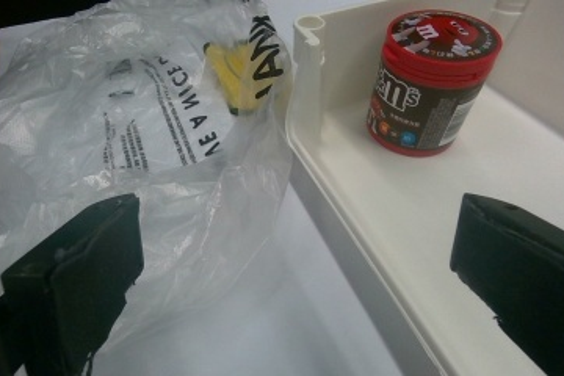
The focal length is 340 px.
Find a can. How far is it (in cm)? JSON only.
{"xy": [442, 46], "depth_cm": 19.0}
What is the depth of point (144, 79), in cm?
28.9
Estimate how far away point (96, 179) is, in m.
0.195
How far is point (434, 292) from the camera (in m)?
0.179
